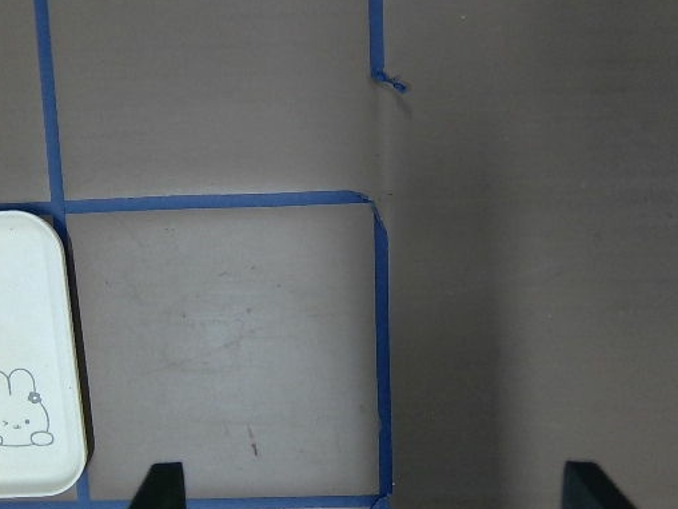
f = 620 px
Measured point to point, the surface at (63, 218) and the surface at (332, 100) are 220 mm apart.
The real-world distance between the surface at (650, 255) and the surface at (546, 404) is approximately 135 mm.
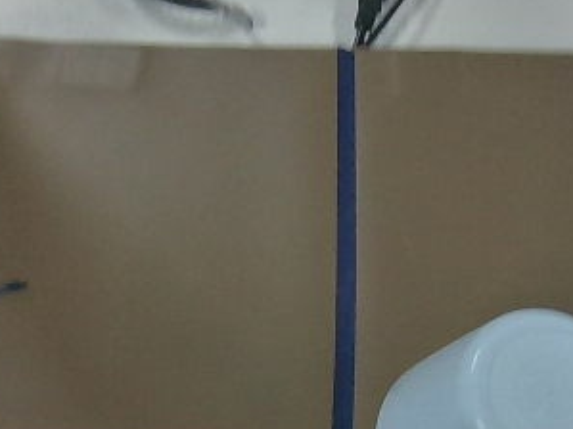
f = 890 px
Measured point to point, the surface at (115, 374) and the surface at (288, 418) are 88 mm apart.
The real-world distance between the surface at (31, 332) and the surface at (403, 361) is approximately 186 mm.
